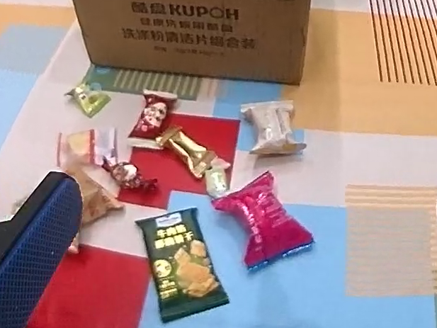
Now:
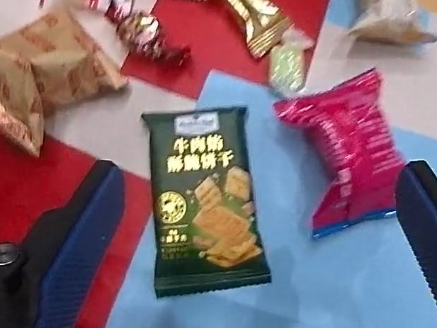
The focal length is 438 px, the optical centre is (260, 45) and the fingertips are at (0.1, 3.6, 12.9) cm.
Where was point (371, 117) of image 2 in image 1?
[268, 199]
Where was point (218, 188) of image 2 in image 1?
[187, 253]
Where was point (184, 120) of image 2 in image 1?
[161, 220]
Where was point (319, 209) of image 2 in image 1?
[246, 254]
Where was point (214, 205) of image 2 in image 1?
[186, 262]
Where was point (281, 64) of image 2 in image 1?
[212, 180]
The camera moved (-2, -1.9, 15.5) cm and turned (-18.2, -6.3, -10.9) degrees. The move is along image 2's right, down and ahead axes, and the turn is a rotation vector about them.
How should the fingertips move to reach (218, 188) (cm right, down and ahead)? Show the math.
Same point in image 1: (187, 253)
Lens distortion: too large to triangulate
Depth ≈ 19.0 cm
Right of the camera ≈ -1.9 cm
Down from the camera ≈ 6.5 cm
Offset = (right, down, depth) - fingertips = (-1.9, 6.5, 19.0) - (0.1, 3.6, 12.9) = (-2.0, 2.9, 6.1) cm
Between the fingers? no
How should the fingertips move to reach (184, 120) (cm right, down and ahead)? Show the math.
Same point in image 1: (161, 220)
Lens distortion: too large to triangulate
Depth ≈ 20.5 cm
Right of the camera = (x - centre x) × depth / focal length = (184 - 260) × 20.5 / 438 = -3.6 cm
Down from the camera = (y - centre y) × depth / focal length = (120 - 45) × 20.5 / 438 = 3.5 cm
Offset = (right, down, depth) - fingertips = (-3.6, 3.5, 20.5) - (0.1, 3.6, 12.9) = (-3.7, -0.1, 7.6) cm
Between the fingers? no
